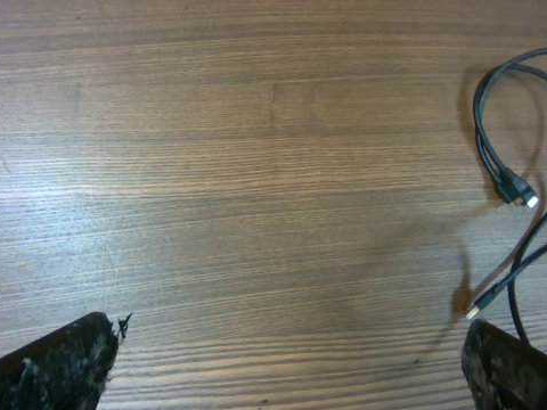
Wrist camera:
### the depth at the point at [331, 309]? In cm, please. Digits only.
32

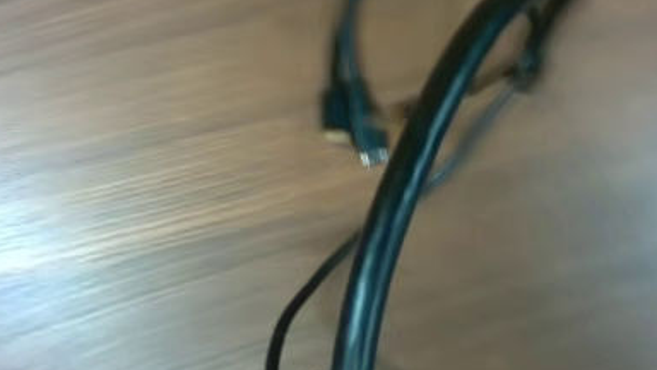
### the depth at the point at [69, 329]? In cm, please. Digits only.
27

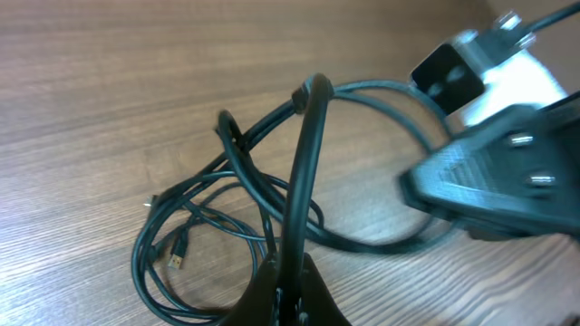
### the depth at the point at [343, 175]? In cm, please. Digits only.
43

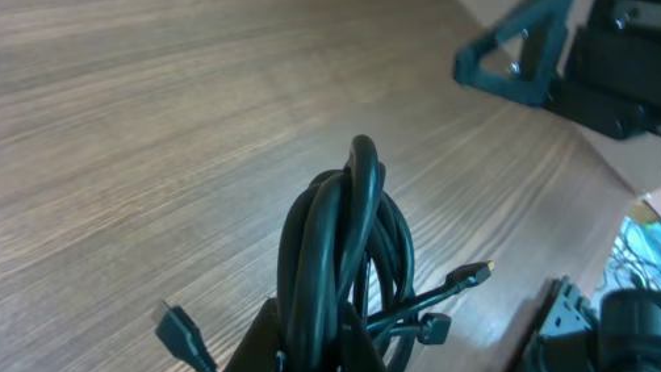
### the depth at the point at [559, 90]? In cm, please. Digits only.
24

